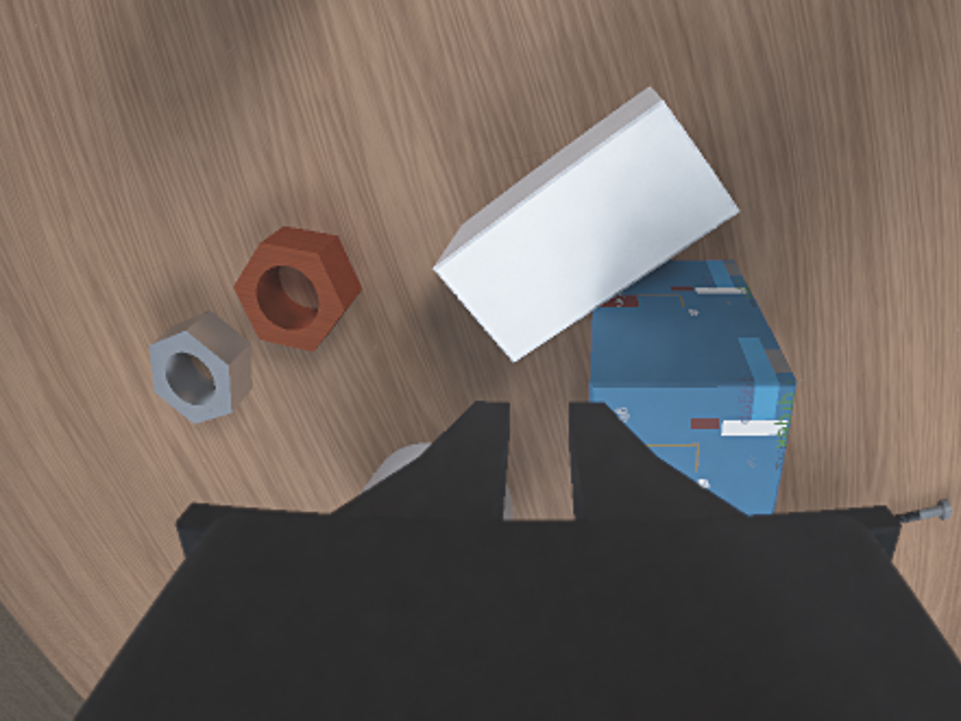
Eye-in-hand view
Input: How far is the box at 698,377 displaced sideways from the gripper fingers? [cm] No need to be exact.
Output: Approximately 4 centimeters right.
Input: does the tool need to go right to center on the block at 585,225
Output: Yes.
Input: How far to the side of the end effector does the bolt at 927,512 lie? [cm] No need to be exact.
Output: Roughly 17 centimeters right for the bolt at 927,512.
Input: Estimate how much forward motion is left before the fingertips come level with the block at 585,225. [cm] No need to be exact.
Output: 6 centimeters or so.
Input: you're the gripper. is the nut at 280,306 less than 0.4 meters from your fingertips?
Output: Yes.
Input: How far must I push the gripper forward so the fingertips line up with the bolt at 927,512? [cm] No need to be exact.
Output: 11 centimeters more.
